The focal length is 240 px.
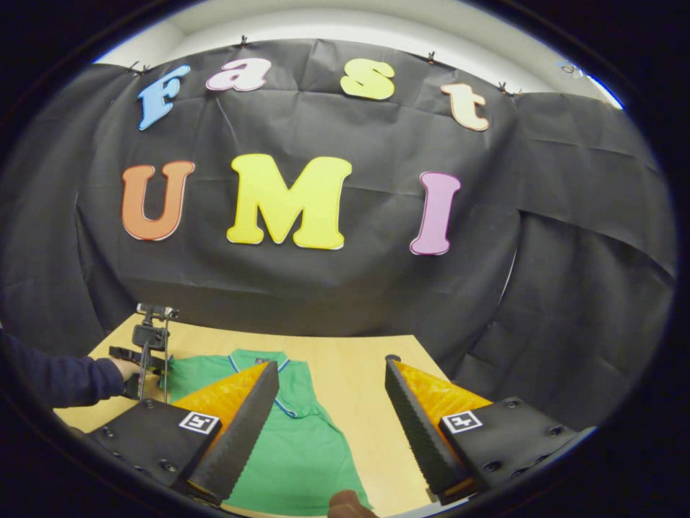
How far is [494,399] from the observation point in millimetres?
676

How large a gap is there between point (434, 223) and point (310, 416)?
2.331 ft

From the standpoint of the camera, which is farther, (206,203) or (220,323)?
(220,323)

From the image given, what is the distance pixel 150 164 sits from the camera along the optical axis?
0.501 meters

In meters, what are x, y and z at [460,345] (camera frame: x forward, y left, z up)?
(0.893, -0.530, -0.434)

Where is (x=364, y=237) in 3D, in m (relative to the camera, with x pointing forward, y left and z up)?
(0.691, -0.059, 0.072)

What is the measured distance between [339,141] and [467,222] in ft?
1.740

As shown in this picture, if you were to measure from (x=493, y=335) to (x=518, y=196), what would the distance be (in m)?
0.677

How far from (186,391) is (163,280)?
0.425 m

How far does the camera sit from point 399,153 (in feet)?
2.167

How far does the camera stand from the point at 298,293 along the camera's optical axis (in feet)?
2.305

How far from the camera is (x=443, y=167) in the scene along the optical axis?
26.93 inches

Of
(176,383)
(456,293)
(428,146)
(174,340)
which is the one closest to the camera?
(176,383)

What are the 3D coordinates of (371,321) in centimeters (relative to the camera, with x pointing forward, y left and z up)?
(79.1, -9.4, -24.9)

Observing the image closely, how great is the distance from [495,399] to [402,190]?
104.5 centimetres

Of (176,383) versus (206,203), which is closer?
(176,383)

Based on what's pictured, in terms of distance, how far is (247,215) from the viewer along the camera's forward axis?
0.622 m

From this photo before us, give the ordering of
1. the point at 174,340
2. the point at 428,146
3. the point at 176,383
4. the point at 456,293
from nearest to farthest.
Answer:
the point at 176,383 → the point at 174,340 → the point at 428,146 → the point at 456,293

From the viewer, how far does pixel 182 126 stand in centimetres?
50.1

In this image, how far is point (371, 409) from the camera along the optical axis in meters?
0.448

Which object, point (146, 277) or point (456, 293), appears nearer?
point (146, 277)

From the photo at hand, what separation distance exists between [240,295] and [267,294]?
88 mm

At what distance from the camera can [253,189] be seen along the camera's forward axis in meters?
0.609
